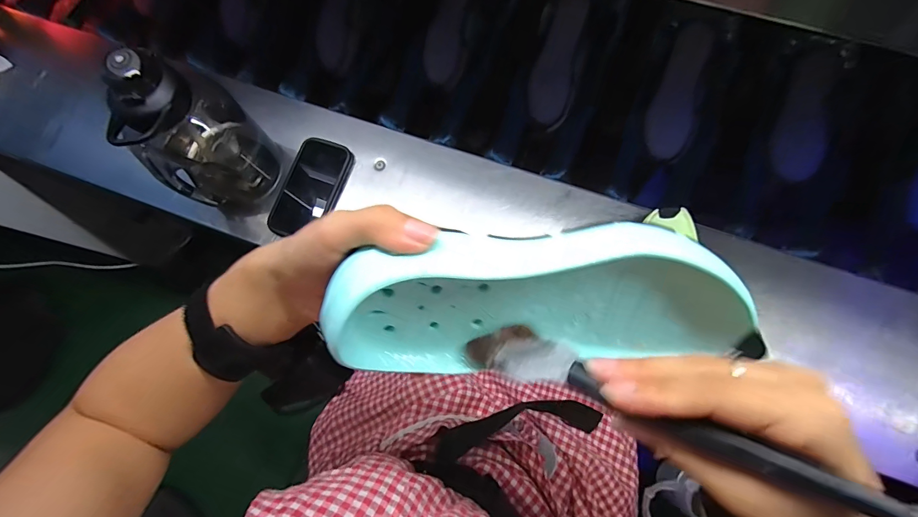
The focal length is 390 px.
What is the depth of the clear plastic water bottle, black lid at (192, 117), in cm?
48.6
